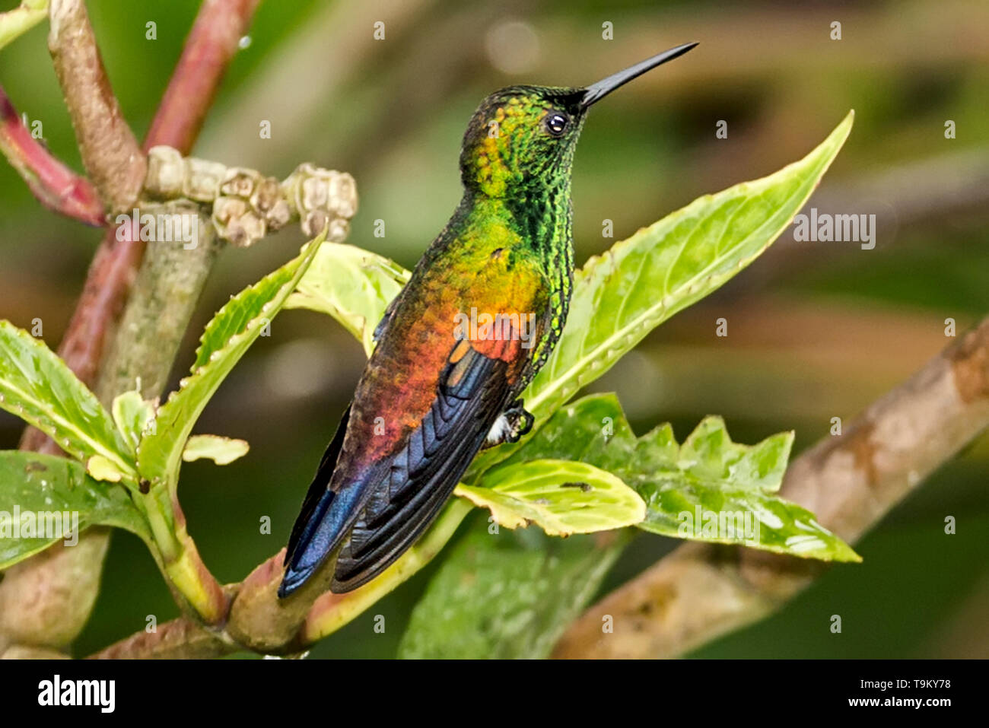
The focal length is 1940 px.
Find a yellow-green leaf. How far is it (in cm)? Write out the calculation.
Location: (558, 497)
Edges: (457, 487), (645, 506)
Span in pixels = √((645 − 457)² + (506 − 487)²) = 189 px
Actual span ≈ 2.5 cm
Distance from the camera = focal length × actual span / span in pixels = 1940 × 2.5 / 189 = 25.7 cm
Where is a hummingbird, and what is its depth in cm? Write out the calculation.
Location: (456, 339)
Edges: (333, 589), (678, 46)
Span in pixels = √((678 − 333)² + (589 − 46)²) = 643 px
Actual span ≈ 8.7 cm
Distance from the camera = focal length × actual span / span in pixels = 1940 × 8.7 / 643 = 26.2 cm
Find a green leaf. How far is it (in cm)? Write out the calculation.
Location: (689, 478)
Edges: (544, 424), (859, 558)
Span in pixels = √((859 − 544)² + (558 − 424)²) = 342 px
Actual span ≈ 5.0 cm
Distance from the camera = focal length × actual span / span in pixels = 1940 × 5.0 / 342 = 28.4 cm
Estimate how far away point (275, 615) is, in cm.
26.2
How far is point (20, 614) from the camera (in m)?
0.28
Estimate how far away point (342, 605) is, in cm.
26.8
